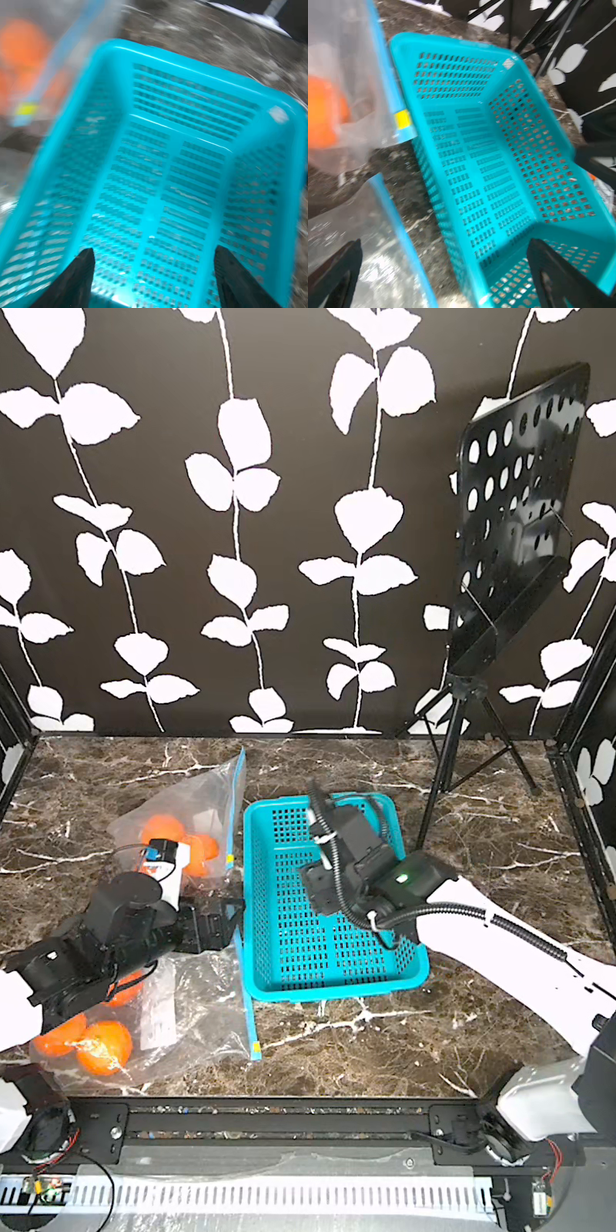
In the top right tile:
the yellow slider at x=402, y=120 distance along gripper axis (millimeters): 78
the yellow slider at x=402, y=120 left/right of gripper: left
